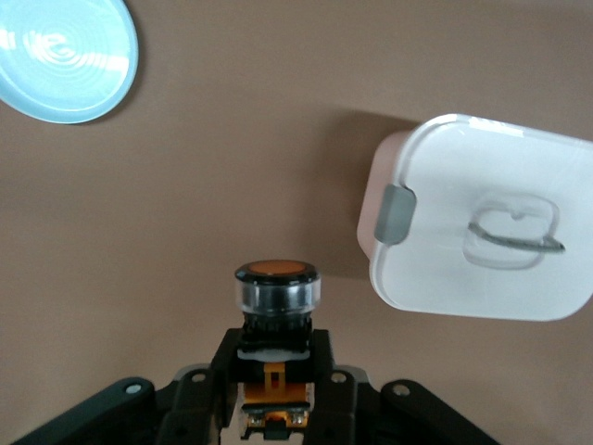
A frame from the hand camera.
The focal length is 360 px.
the surface at 476,267 observed depth - 17 in
measured distance the surface at 97,114 to the surface at 557,402 - 40 in
nearer of the surface at 574,164 and the surface at 158,398 - the surface at 158,398
the surface at 557,402-the surface at 97,114 closer to camera - the surface at 97,114
camera range to the surface at 303,85 - 19 in
distance from the surface at 303,85 to the surface at 476,267 - 13 in
dist the surface at 157,105 to the surface at 574,164 - 20 in
the surface at 157,105 depth from viewpoint - 18 in
